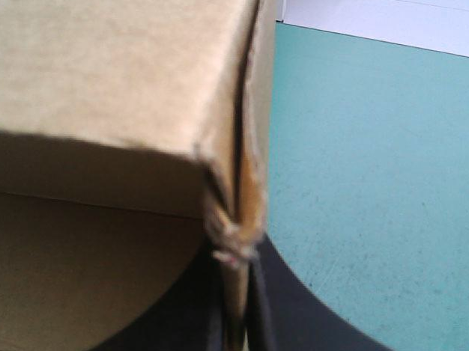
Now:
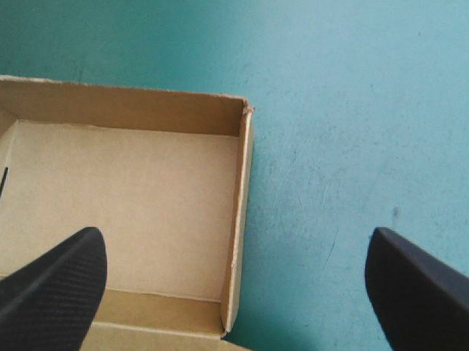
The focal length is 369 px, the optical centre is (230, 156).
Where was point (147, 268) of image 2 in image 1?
out of view
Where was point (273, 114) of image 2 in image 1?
[283, 222]
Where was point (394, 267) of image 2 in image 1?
on the gripper
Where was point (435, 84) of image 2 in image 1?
out of view
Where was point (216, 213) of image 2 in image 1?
out of view
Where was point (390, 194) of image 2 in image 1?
out of view
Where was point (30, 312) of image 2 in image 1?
on the gripper
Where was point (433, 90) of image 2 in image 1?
out of view
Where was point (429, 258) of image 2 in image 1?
on the gripper
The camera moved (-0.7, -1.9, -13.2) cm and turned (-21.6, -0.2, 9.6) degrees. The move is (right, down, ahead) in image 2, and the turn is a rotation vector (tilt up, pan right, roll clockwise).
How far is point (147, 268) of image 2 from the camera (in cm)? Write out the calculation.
In image 1: out of view, so can't triangulate
Estimated depth ≈ 38.3 cm
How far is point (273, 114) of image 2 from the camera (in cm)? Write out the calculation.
In image 1: (283, 222)
Lens distortion: small
With the camera's turn undone = (283, 222) rotated by (21.6, 0.2, -9.6) degrees = (283, 72)
Parallax in y = 72 − 114 = -42 px
Pixels from centre = 72 − 156 = -84 px
Depth = (focal length × move down − pixels from centre × move ahead) ÷ parallax = (369 × (-1.9) − (-84) × (-13.2)) ÷ (-42) = (-701.1 − 1108.8) ÷ (-42) = -1809.9 ÷ (-42) = 43.1 cm
